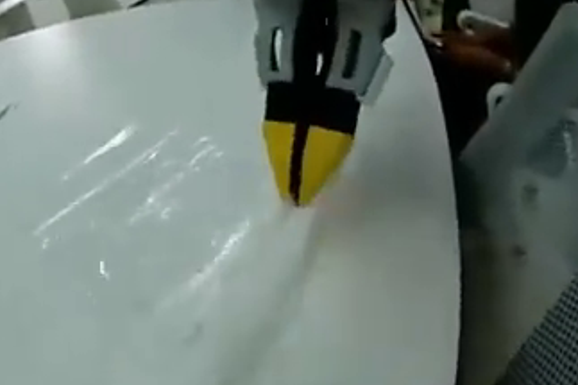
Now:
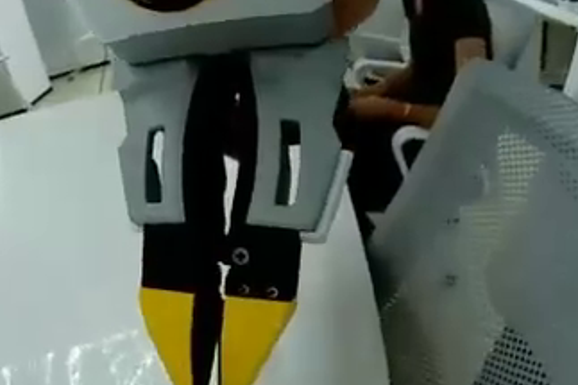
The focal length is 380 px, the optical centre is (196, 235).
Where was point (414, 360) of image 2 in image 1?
[481, 282]
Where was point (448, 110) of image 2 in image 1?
[542, 49]
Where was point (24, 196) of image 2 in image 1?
[119, 78]
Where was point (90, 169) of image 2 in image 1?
[189, 59]
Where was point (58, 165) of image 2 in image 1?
[156, 54]
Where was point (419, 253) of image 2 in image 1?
[501, 178]
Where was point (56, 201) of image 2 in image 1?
[152, 83]
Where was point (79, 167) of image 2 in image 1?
[178, 57]
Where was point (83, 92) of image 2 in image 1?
out of view
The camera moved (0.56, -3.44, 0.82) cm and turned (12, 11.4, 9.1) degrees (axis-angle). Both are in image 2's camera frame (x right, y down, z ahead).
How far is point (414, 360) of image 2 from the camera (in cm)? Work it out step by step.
Same point in image 1: (481, 282)
Lens distortion: too large to triangulate
Estimated depth ≈ 20.4 cm
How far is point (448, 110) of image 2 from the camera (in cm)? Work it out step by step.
Same point in image 1: (542, 49)
Lens distortion: too large to triangulate
Estimated depth ≈ 20.4 cm
